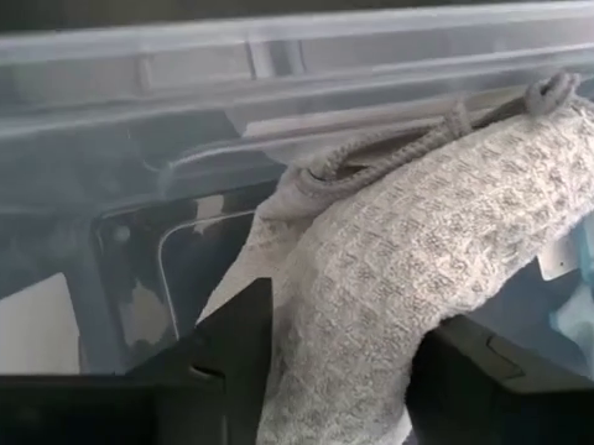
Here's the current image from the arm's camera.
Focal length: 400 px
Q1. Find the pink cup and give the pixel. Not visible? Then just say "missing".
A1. missing

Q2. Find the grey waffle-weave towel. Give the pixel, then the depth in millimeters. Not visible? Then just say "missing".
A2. (430,235), 83 mm

